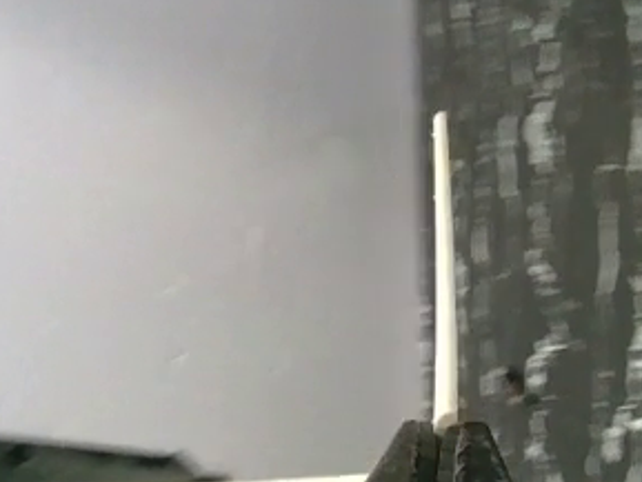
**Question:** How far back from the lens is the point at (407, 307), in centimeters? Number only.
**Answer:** 86.2

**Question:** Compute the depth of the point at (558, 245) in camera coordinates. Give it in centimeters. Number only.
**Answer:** 56.0

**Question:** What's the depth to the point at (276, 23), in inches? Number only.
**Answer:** 32.5

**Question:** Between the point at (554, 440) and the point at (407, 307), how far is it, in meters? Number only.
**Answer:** 0.303

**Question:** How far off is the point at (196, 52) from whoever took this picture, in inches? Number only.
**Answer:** 32.2

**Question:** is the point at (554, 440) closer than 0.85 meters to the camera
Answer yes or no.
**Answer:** Yes.

